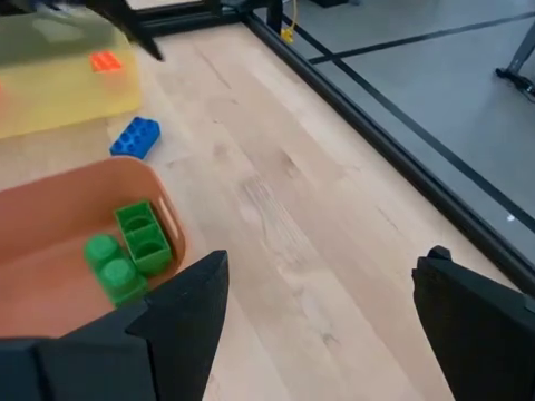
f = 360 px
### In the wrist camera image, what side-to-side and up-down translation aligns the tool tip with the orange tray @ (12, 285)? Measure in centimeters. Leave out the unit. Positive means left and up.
(24.9, -12.4)

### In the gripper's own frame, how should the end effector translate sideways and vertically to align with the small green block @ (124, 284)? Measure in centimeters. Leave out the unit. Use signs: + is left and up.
(13.9, -10.9)

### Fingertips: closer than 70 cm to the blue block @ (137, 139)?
Yes

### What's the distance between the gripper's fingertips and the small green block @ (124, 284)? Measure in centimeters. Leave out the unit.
23.3

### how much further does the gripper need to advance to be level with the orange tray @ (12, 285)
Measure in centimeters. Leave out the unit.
17.2

